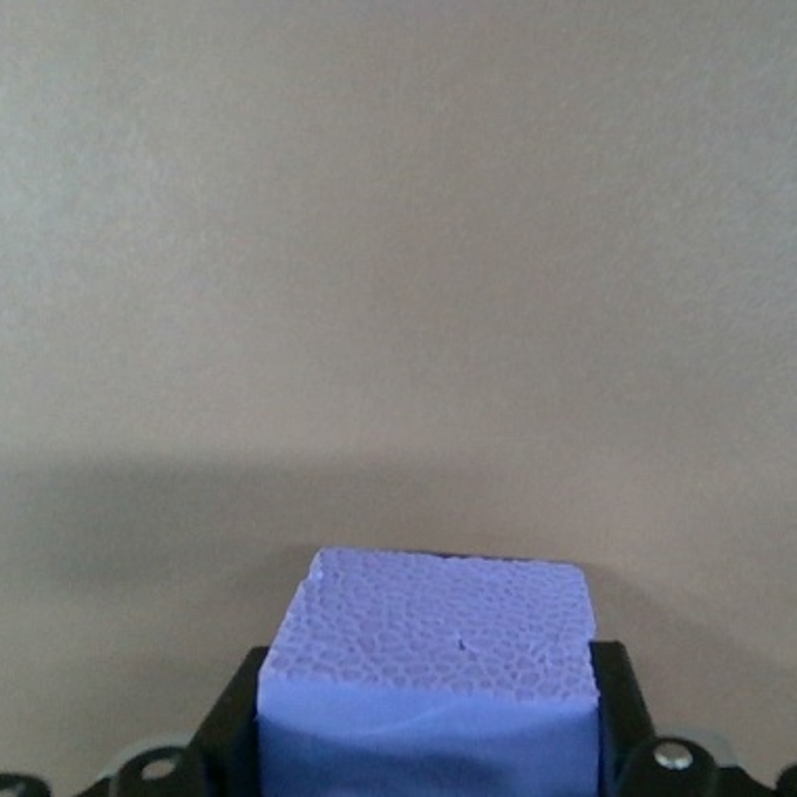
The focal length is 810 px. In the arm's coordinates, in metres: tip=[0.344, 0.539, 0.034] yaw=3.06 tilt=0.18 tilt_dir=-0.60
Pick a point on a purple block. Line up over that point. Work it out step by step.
Purple block: pixel (429, 703)
Where the gripper would land: (439, 676)
Gap right in the image ~ 0.005 m
Gap up in the image ~ 0.007 m (measured parallel to the ground, though from here the point appears below the landing spot)
Image right, in the arm's axes = (cos(yaw), sin(yaw)) = (cos(3.06), sin(3.06)) = (-0.997, 0.082)
Image up, in the arm's axes = (-sin(yaw), cos(yaw)) = (-0.082, -0.997)
Move = gap right * image right + gap up * image up = 0.005 * (-0.997, 0.082) + 0.007 * (-0.082, -0.997) = (-0.006, -0.007) m
New position = tip + move = (0.344, 0.539) + (-0.006, -0.007) = (0.338, 0.532) m
Length of the move = sqrt((-0.006)**2 + (-0.007)**2) = 0.009 m
Lined up before the move (within 0.02 m)? 0.009 < 0.02, so yes
